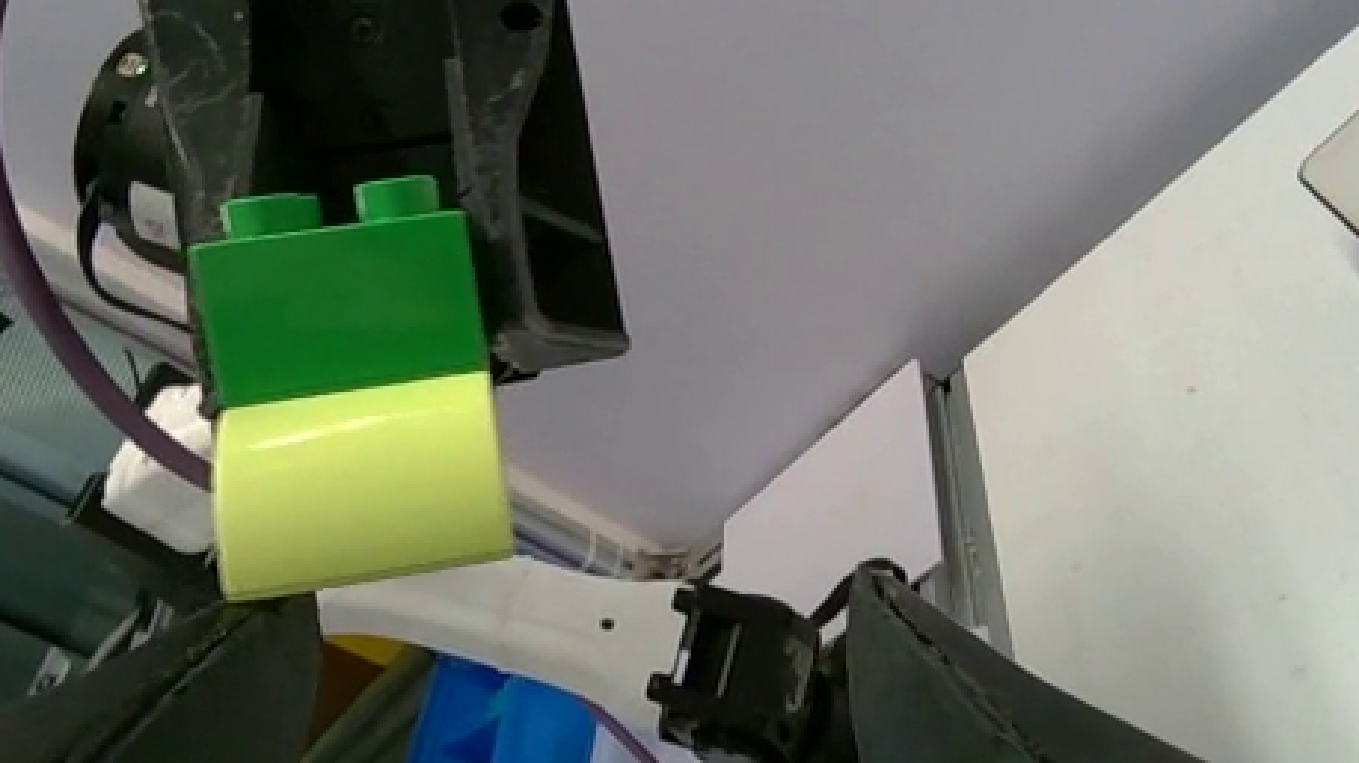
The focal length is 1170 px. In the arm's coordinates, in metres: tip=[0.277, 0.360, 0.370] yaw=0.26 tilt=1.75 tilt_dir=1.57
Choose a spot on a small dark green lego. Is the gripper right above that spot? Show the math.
Small dark green lego: pixel (357, 304)
Spot straight below the gripper: (583, 592)
Offset right in the picture ≈ 0.013 m (measured parallel to the ground, though from here the point appears left of the landing spot)
Offset up in the picture ≈ 0.008 m
Picture right, in the arm's axes = (cos(yaw), sin(yaw)) = (cos(0.26), sin(0.26)) = (0.966, 0.257)
Picture up, in the arm's axes = (-sin(yaw), cos(yaw)) = (-0.257, 0.966)
Move = offset right × picture right + offset up × picture up = 0.013 × (0.966, 0.257) + 0.008 × (-0.257, 0.966) = (0.011, 0.011) m
Target = tip + move = (0.277, 0.360) + (0.011, 0.011) = (0.288, 0.371) m
Length of the move = √(0.011² + 0.011²) = 0.016 m
Lined up (within 0.02 m)? 0.016 < 0.02, so yes
